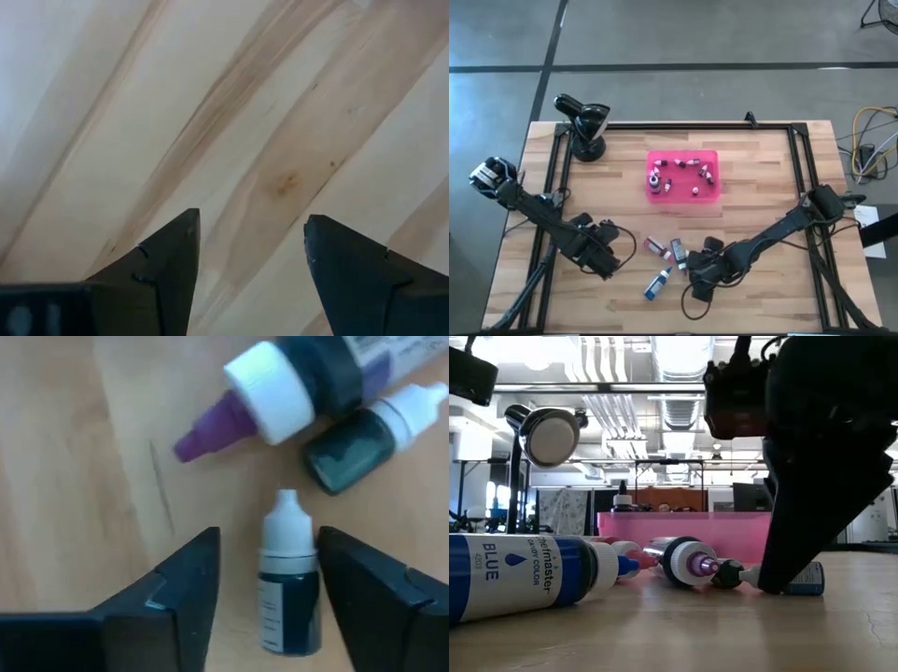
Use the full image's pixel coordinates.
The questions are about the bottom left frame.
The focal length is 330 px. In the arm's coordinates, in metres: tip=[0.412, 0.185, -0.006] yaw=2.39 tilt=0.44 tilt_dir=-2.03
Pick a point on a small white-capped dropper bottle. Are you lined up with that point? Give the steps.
Small white-capped dropper bottle: at (288, 573)
Spot straight below the gripper: (279, 546)
Error right in the picture: about 0.003 m
Error up in the picture: about -0.006 m
Picture right, in the arm's axes = (cos(yaw), sin(yaw)) = (cos(2.39), sin(2.39)) = (-0.731, 0.683)
Picture up, in the arm's axes = (-sin(yaw), cos(yaw)) = (-0.683, -0.731)
Move = error right * picture right + error up * picture up = 0.003 * (-0.731, 0.683) + (-0.006) * (-0.683, -0.731) = (0.002, 0.006) m
Target = tip + move = (0.412, 0.185) + (0.002, 0.006) = (0.414, 0.191) m
Distance to move = sqrt(0.002^2 + 0.006^2) = 0.006 m
Lined up (within 0.02 m)? 0.006 < 0.02, so yes
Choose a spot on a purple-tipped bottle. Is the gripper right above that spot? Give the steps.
Purple-tipped bottle: at (329, 364)
Spot straight below the gripper: (279, 546)
Error right in the picture: about 0.014 m
Error up in the picture: about 0.048 m
Picture right, in the arm's axes = (cos(yaw), sin(yaw)) = (cos(2.39), sin(2.39)) = (-0.731, 0.683)
Picture up, in the arm's axes = (-sin(yaw), cos(yaw)) = (-0.683, -0.731)
Move = error right * picture right + error up * picture up = 0.014 * (-0.731, 0.683) + 0.048 * (-0.683, -0.731) = (-0.043, -0.026) m
Target = tip + move = (0.412, 0.185) + (-0.043, -0.026) = (0.369, 0.159) m
Distance to move = sqrt((-0.043)^2 + (-0.026)^2) = 0.050 m
Lined up (within 0.02 m)? 0.050 >= 0.02, so no
